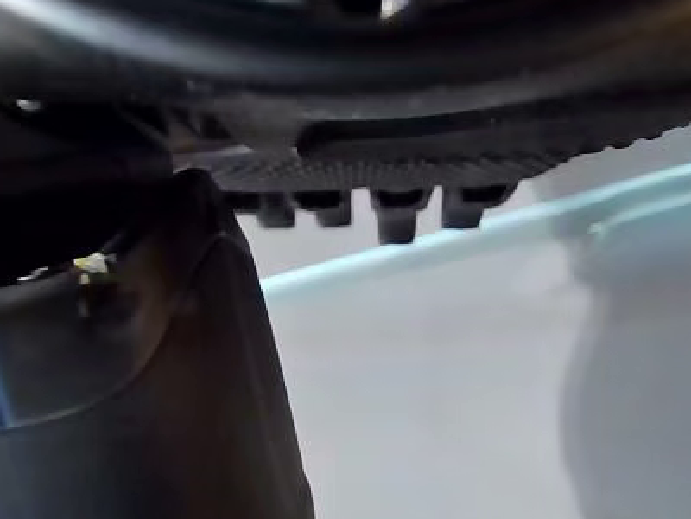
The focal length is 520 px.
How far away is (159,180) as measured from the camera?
7.2 cm

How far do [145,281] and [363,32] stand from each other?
41 millimetres

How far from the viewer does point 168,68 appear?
0.214 feet

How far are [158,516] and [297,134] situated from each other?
2.35 inches

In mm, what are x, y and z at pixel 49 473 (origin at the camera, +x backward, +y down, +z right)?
(-58, 25, -34)

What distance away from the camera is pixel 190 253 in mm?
65

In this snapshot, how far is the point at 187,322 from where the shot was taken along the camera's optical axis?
0.063m

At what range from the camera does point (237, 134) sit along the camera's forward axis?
0.084 meters

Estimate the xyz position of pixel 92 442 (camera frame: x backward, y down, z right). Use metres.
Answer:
(-0.058, 0.021, -0.029)

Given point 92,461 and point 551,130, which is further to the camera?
point 551,130

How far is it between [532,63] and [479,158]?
0.080ft

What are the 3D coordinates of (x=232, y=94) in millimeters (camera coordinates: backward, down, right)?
(-72, -23, -16)

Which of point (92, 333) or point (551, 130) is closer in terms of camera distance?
point (92, 333)

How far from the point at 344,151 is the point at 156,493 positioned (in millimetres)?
61

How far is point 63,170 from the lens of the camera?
68mm

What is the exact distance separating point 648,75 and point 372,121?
3.7cm

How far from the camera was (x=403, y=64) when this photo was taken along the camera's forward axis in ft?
0.223

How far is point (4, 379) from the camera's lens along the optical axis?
0.052 metres

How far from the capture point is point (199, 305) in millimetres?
65
